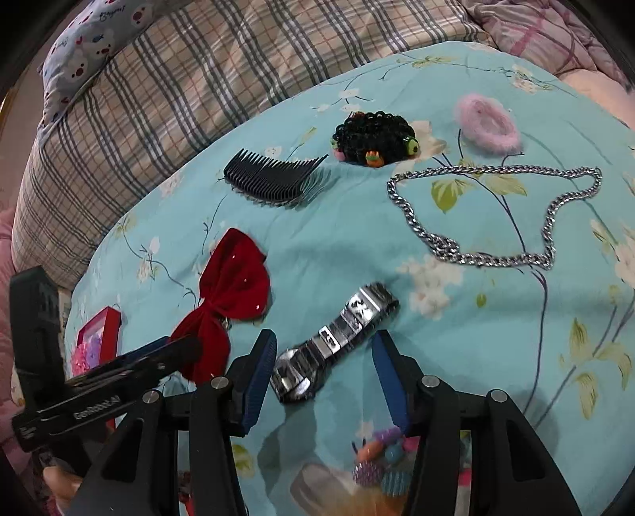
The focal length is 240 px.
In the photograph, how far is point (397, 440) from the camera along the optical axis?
3.35 inches

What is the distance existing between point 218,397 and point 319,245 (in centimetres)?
11.3

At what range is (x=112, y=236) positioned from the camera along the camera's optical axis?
36.2cm

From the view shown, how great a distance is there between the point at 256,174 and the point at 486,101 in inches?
8.57

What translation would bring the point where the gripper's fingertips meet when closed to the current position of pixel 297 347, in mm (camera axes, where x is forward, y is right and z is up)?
(4, -15, -6)

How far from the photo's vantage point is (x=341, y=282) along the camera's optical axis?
0.142m

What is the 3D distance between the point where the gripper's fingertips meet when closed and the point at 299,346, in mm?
15

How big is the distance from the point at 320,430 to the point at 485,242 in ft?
0.432

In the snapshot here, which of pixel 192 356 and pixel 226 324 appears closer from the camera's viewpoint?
pixel 192 356

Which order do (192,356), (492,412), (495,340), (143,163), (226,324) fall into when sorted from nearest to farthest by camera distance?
(492,412)
(495,340)
(192,356)
(226,324)
(143,163)

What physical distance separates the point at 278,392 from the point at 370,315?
0.068 metres

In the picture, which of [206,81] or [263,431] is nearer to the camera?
[263,431]

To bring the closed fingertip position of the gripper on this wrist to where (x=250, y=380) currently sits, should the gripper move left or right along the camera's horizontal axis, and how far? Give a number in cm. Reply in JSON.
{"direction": "left", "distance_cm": 2.7}

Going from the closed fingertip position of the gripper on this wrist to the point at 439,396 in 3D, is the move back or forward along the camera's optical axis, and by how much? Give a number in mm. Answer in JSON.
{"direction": "back", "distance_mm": 62}

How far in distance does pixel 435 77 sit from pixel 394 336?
0.924 ft

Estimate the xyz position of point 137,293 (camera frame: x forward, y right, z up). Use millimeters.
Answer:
(300, -288, -33)

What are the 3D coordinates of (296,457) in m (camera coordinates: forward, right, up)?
(0.101, -0.013, -0.097)

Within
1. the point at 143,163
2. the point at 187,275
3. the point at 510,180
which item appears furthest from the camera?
the point at 143,163

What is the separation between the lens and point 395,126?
15.9 cm

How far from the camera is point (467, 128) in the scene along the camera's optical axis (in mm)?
131

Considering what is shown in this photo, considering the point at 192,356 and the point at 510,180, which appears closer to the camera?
the point at 510,180

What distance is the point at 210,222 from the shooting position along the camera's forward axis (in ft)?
0.816

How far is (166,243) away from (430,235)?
13.03 inches

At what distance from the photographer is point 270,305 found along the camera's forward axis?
0.160 metres

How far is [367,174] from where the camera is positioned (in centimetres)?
17.2

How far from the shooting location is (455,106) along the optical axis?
0.161 meters

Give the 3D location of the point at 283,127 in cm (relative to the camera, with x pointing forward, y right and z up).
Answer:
(25.9, -4.7, 17.7)
